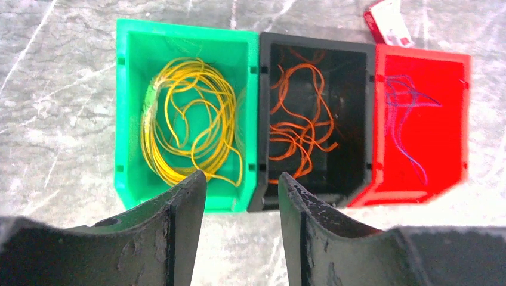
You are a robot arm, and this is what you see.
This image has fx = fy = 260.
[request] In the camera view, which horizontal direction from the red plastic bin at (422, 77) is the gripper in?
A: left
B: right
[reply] A
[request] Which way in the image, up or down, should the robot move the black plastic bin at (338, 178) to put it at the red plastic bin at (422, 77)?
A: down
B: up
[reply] B
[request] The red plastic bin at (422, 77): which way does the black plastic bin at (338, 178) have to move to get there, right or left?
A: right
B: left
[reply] A
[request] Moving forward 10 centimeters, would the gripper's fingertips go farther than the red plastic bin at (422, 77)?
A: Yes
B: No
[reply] B
